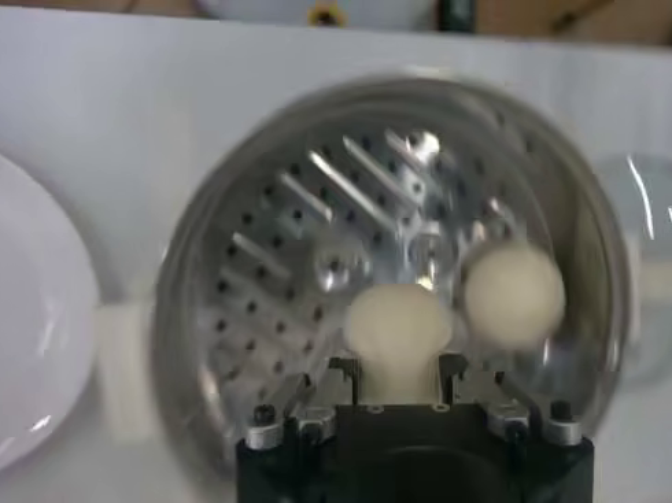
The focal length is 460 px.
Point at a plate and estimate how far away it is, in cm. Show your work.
Pixel: (14, 280)
Endpoints: (15, 166), (15, 459)
Size in pixels = 459 - 166 = 293 px
Real size ≈ 25.4 cm
Depth = focal length × real size / size in pixels = 460 × 25.4 / 293 = 39.9 cm
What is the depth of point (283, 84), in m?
0.431
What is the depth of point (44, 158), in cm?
38.8
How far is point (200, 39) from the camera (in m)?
0.410
